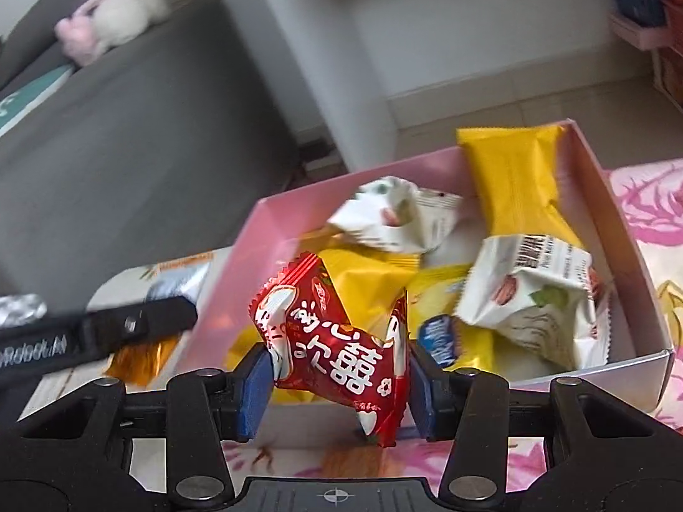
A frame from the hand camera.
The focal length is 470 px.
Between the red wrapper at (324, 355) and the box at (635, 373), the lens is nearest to the red wrapper.
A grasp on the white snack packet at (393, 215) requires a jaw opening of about 2 inches.
